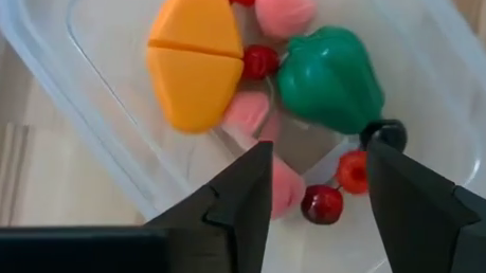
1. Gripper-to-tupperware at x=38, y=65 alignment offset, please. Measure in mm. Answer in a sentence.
You'd go 150 millimeters left and 10 millimeters up.
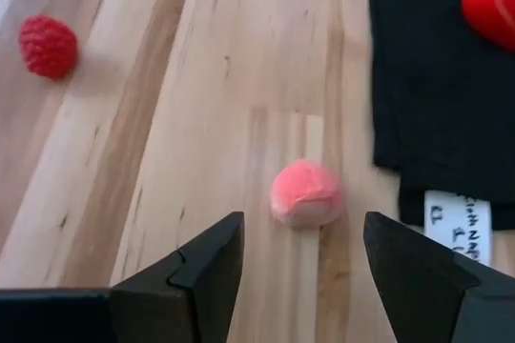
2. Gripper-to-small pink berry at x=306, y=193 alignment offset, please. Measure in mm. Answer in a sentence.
You'd go 0 millimeters left and 6 millimeters up.
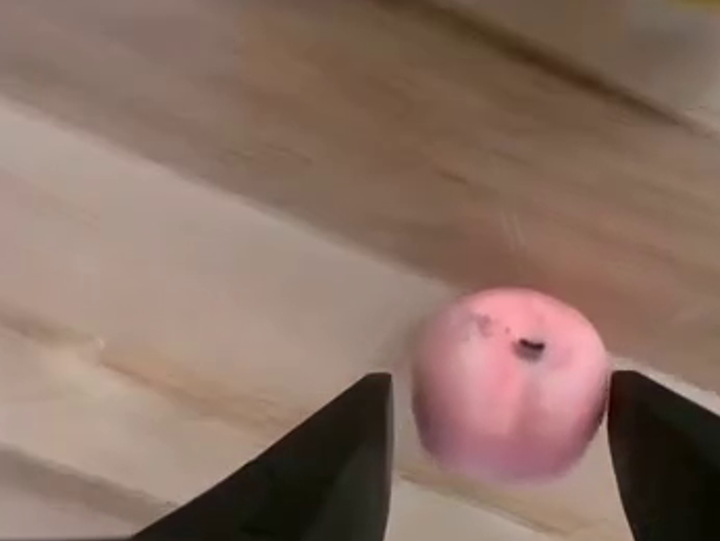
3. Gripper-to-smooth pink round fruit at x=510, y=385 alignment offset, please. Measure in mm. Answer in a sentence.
You'd go 1 millimeter left and 9 millimeters up.
